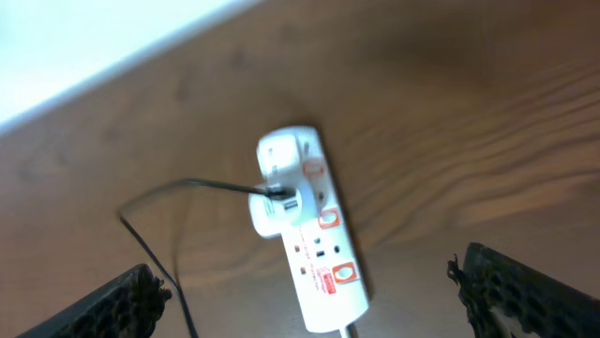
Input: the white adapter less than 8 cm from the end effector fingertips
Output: No.
